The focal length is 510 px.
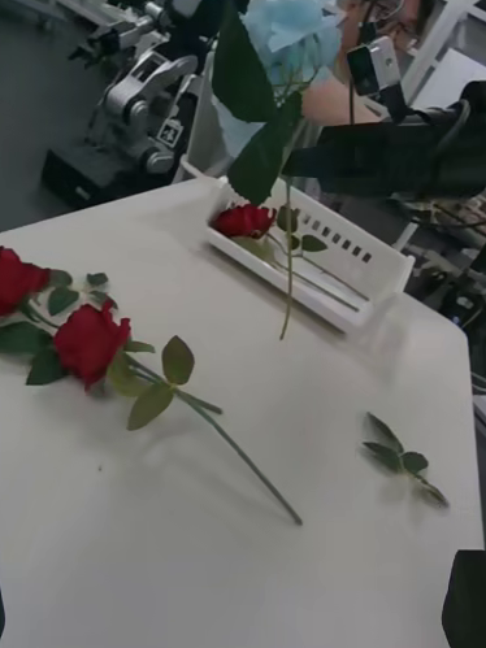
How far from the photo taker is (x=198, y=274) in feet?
2.704

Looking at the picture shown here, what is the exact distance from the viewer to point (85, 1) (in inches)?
201.84

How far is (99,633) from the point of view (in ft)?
1.152

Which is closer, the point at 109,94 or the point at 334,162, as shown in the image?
the point at 334,162

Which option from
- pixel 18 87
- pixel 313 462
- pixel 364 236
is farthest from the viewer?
pixel 18 87

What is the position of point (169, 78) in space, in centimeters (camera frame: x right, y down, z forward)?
(-32.0, -107.2, 217.8)

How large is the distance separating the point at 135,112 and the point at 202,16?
0.479m

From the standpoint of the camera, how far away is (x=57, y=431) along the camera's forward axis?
18.32 inches

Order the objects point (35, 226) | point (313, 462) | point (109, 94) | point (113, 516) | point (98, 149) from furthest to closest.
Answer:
point (98, 149) > point (109, 94) > point (35, 226) > point (313, 462) > point (113, 516)

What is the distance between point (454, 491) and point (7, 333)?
1.901 feet

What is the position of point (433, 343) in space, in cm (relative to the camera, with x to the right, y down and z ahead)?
(38.4, 3.9, 104.2)

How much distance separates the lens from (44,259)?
0.669 m

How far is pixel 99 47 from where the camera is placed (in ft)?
6.909

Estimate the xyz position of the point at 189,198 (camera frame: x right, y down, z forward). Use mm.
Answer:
(-115, -268, 1074)

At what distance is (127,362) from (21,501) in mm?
163

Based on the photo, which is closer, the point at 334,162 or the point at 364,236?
the point at 334,162

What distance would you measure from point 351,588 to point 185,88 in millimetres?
2219

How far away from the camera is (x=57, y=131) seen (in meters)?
2.936

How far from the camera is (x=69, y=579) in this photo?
369 millimetres

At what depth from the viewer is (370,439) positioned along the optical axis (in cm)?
68.0

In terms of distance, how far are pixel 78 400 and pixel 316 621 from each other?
0.295 metres

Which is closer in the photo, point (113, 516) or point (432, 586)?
point (113, 516)

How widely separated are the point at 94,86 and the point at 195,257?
150.06 inches
